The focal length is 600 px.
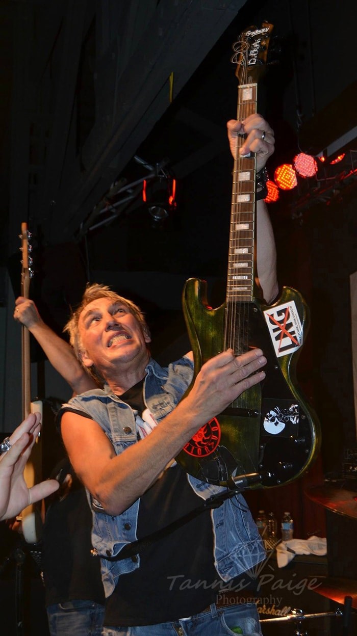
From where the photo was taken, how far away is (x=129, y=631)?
1924 mm

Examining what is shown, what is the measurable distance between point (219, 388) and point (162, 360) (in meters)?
5.95

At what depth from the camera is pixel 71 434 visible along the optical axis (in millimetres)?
2170

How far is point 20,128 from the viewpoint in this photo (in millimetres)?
6520

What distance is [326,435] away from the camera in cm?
553

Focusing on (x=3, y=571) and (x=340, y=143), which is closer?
(x=3, y=571)

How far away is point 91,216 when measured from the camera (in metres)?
5.57

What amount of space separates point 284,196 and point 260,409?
4080 mm

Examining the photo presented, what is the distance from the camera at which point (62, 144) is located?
518 cm

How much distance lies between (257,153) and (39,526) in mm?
2282

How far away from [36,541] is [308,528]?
11.8ft

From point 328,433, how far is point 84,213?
300 centimetres

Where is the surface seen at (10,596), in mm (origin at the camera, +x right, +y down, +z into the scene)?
(-1108, 1843, 3984)

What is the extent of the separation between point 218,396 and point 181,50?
6.82 ft

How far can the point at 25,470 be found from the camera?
3316mm

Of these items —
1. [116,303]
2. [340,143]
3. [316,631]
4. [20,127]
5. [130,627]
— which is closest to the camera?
[130,627]

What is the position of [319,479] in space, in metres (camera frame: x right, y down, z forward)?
(1.34, 1.54, 5.75)

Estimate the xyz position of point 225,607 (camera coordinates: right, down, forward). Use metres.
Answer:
(0.16, 0.95, 1.98)

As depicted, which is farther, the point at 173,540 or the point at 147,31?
the point at 147,31

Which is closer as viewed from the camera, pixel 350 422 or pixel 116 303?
pixel 116 303

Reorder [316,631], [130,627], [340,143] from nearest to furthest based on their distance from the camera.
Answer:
[130,627] → [316,631] → [340,143]

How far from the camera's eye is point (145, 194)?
548 cm

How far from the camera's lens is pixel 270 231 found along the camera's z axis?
2195 mm
